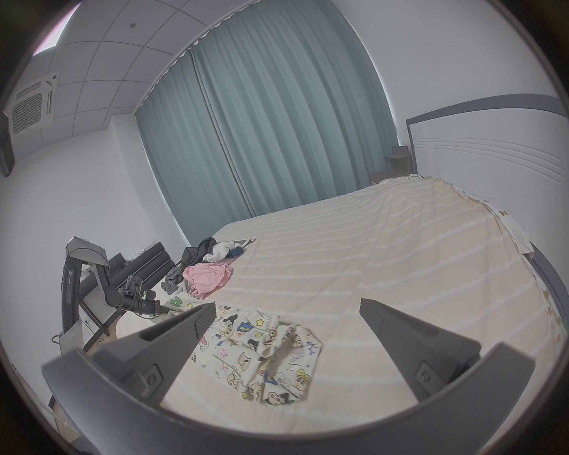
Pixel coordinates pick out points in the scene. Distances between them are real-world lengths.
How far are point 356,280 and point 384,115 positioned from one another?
153.5 centimetres

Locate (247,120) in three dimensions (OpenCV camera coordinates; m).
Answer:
(-0.382, -1.127, 1.385)

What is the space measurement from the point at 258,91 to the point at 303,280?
68.20 inches

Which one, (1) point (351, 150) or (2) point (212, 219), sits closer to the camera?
(1) point (351, 150)

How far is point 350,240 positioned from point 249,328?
496mm

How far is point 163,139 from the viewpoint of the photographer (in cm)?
172.1

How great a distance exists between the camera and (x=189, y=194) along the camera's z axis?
2.027 metres

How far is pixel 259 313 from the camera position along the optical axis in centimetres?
44.4

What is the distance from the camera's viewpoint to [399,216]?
51.5 centimetres

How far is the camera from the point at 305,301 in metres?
0.429

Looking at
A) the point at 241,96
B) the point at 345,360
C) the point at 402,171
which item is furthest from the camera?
the point at 241,96

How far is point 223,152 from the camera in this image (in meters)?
1.617

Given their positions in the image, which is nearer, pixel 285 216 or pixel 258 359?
pixel 258 359

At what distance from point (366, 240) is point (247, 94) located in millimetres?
1733

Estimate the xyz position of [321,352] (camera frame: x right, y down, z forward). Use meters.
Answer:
(0.082, 0.274, 0.276)

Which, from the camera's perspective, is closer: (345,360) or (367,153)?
(345,360)

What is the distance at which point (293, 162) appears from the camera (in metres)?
1.486

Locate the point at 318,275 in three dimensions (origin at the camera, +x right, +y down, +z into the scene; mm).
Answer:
(117, 166, 509)

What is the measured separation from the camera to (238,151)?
158.3cm

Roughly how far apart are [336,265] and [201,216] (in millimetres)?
2197

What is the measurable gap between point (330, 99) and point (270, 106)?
586mm

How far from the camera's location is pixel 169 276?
0.808m

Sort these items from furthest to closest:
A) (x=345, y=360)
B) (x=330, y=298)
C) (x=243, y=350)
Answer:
(x=330, y=298)
(x=243, y=350)
(x=345, y=360)
